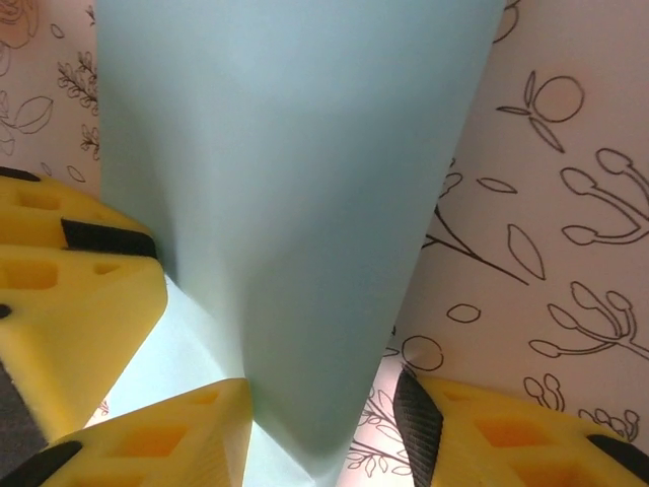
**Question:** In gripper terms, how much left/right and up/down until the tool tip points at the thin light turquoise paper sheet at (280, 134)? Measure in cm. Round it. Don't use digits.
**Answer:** Left by one centimetre, up by six centimetres

